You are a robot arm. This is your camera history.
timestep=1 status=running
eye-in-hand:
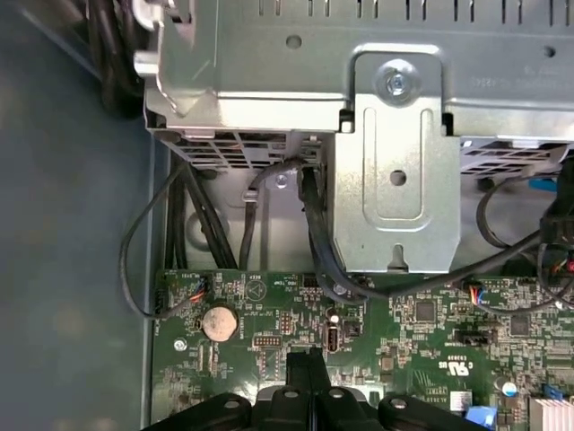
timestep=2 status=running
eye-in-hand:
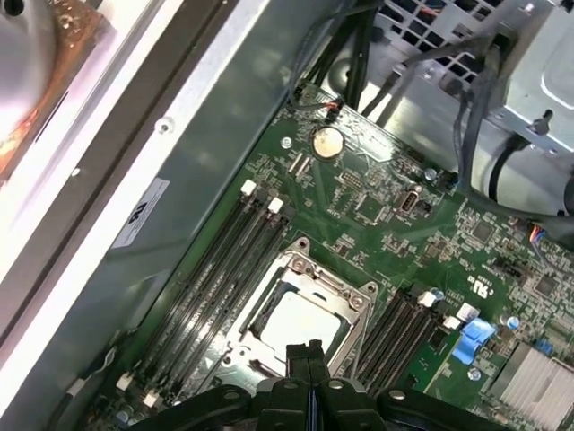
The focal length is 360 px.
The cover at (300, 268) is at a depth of twenty-four centimetres.
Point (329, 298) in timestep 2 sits twenty-three centimetres from the camera.
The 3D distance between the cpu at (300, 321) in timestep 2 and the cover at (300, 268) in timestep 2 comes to four centimetres.
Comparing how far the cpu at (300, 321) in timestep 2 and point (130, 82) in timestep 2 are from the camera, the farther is the cpu at (300, 321) in timestep 2.
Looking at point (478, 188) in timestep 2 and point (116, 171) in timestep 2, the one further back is point (478, 188) in timestep 2.
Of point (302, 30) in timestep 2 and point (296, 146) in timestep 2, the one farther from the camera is point (296, 146) in timestep 2.
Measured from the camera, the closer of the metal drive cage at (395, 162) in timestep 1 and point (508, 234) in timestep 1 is the metal drive cage at (395, 162) in timestep 1.
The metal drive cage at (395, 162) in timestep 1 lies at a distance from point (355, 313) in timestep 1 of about eleven centimetres.
